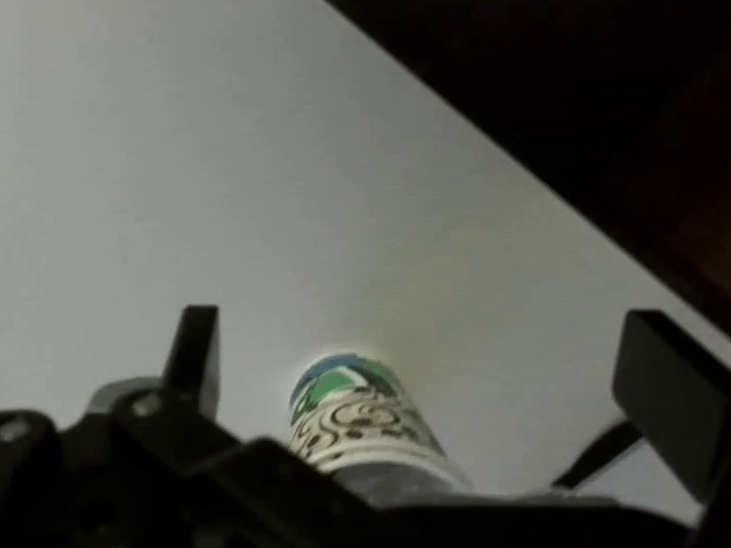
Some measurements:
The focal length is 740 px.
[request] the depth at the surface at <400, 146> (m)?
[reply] 0.361 metres.
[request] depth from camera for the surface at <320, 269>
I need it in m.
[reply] 0.377 metres.
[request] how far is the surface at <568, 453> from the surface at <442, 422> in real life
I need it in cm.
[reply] 7.3 centimetres.
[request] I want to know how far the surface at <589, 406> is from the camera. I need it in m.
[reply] 0.419 metres.
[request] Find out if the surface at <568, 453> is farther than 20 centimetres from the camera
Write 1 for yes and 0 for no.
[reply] 1
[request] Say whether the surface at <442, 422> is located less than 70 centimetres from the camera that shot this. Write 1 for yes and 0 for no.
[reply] 1
